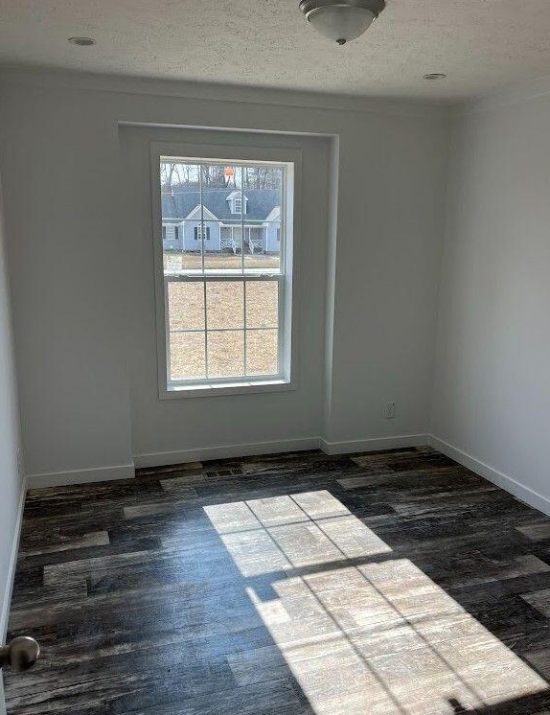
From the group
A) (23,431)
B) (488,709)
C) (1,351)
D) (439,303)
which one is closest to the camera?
(488,709)

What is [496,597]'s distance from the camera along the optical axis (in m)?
2.91

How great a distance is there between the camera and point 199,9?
256cm

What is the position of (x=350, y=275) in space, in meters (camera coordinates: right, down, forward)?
(0.57, -0.62, 4.58)

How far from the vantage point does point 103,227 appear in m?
3.97

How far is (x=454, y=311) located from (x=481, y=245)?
0.56 meters

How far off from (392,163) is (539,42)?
164 centimetres

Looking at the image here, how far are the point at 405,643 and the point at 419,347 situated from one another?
2749 millimetres

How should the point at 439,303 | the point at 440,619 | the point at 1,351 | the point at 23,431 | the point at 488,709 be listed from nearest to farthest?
the point at 488,709 < the point at 440,619 < the point at 1,351 < the point at 23,431 < the point at 439,303

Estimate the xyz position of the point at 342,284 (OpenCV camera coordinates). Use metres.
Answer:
(0.52, -0.56, 4.58)

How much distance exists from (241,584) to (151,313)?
2074 millimetres

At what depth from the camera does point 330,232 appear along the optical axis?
4568 millimetres

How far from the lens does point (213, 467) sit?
4.52 metres

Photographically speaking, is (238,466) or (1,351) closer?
(1,351)

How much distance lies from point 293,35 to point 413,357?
107 inches

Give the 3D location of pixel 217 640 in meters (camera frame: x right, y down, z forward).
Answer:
(-0.25, 1.23, 2.58)

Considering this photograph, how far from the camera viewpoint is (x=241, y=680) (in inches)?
92.5

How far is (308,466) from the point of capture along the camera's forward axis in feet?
15.0

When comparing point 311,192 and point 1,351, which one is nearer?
point 1,351

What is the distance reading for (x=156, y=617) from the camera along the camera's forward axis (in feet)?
8.96

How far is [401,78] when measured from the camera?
373 centimetres

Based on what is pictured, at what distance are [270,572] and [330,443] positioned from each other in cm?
181

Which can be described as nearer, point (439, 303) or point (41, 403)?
point (41, 403)
